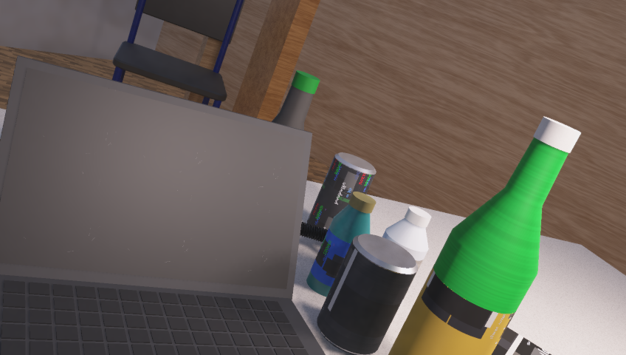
Q1. Say whether the can seen at [340, 187] is located less than 70 in from the camera that shot this. True or false?
A1. True.

Q2. Which is the far one, the point at [247, 106] or the bottle seen at [488, 259]?
A2. point at [247, 106]

Q3. Compute the depth of the point at [298, 146] in camera coordinates. (in inches)
A3. 25.7

